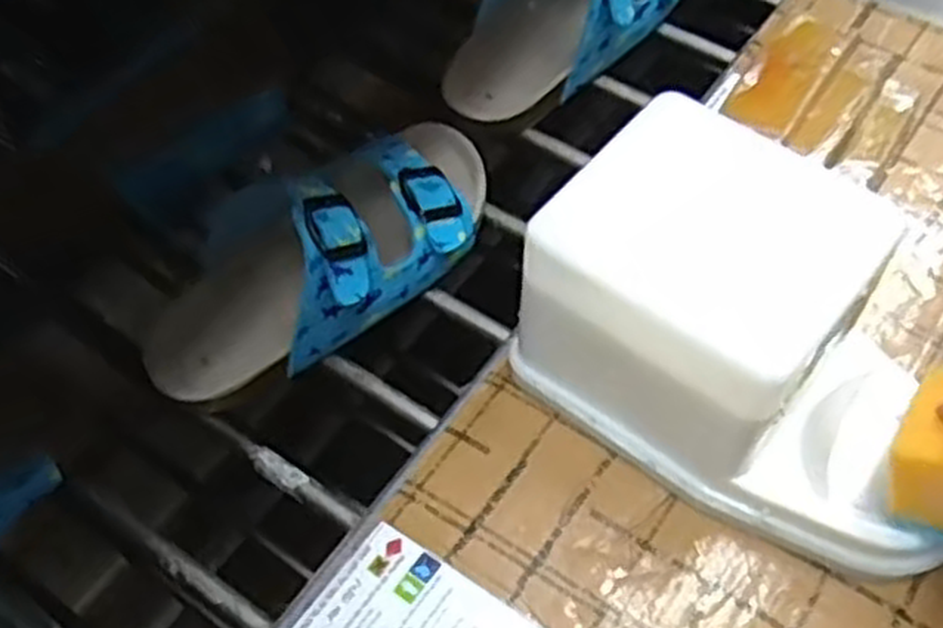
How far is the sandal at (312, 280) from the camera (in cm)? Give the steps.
Edge pixels: (141, 347), (486, 174)
Actual size ≈ 19.8 cm
Size in pixels = sqrt((486 - 141)^2 + (347 - 174)^2) = 386 px
Focal length ≈ 950 px
Depth = focal length * actual size / size in pixels = 950 * 19.8 / 386 = 48.7 cm
